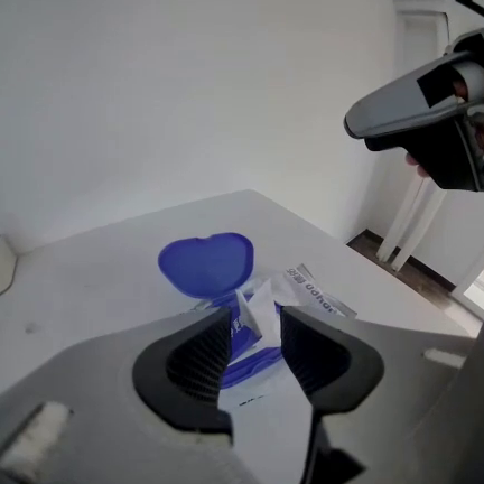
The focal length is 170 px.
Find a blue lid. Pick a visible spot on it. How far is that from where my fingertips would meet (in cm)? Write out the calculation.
Where the fingertips would meet: at (263, 305), depth ≈ 11.0 cm
Blue lid: at (206, 268), depth ≈ 17.3 cm
Ahead = object depth − fingertip depth = 17.3 − 11.0 = 6.3 cm
Right of the fingertips ≈ -5.6 cm
Down from the fingertips ≈ -1.0 cm
Straight-line distance = √(ahead² + right² + down²) = √(6.3² + (-5.6)² + (-1.0)²) = 8.5 cm
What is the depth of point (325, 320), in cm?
7.0
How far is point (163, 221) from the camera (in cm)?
34.1
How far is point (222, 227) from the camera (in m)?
0.33
